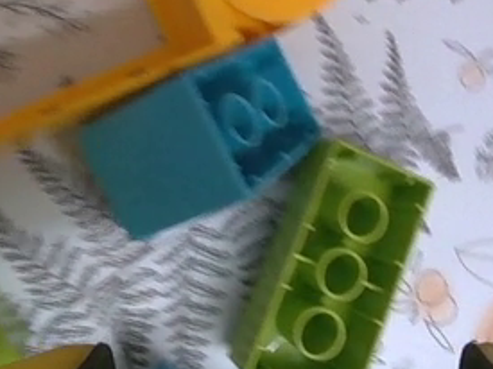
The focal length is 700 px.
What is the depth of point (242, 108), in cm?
17.4
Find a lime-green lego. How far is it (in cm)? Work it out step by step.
Position in the image: (336, 273)
Opposite edges: (268, 247), (394, 299)
Span in pixels = √((394 - 268)² + (299 - 247)²) = 136 px
True span ≈ 3.6 cm
Depth = focal length × true span / span in pixels = 700 × 3.6 / 136 = 18.5 cm
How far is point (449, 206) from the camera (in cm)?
21.5
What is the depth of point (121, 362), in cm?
18.4
